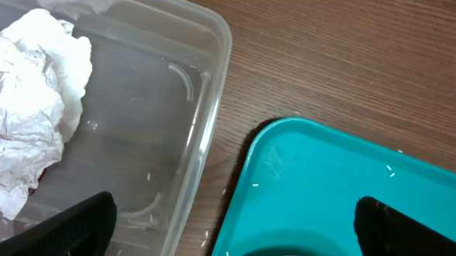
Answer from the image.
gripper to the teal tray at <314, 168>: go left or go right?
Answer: Right.
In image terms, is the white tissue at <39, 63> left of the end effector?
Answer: Yes.
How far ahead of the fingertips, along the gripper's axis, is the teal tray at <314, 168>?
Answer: About 141 millimetres.
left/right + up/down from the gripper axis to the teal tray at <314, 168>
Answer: 81 millimetres right; 90 millimetres down.
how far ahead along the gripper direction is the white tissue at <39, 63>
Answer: About 110 millimetres.
